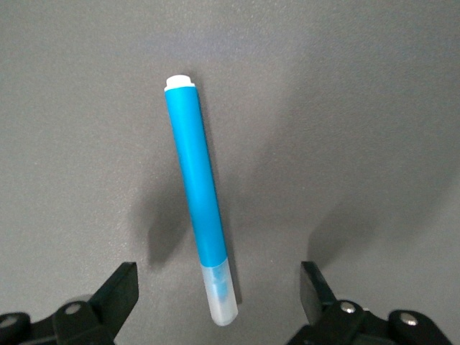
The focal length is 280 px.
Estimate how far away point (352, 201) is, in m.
0.151
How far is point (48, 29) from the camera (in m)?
0.140
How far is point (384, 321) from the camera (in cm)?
10.3
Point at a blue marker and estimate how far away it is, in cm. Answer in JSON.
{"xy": [181, 93], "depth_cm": 12.9}
